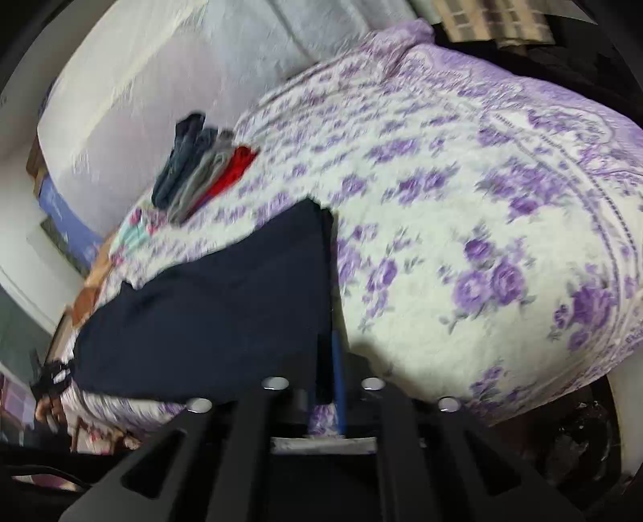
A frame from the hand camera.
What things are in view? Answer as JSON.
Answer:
["bed", "floral bedding", "dark folded cloth", "stack of folded clothes", "plastic-covered mattress", "black gripper"]
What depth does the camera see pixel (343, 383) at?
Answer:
That's 8 centimetres.
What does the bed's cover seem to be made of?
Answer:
It seems to be made of fabric.
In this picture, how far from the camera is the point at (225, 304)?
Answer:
The camera is 20 centimetres from the point at (225, 304).
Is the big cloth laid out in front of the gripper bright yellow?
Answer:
No, it is a very dark navy or black.
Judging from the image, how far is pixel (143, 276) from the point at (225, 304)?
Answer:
Approximately 41 centimetres.
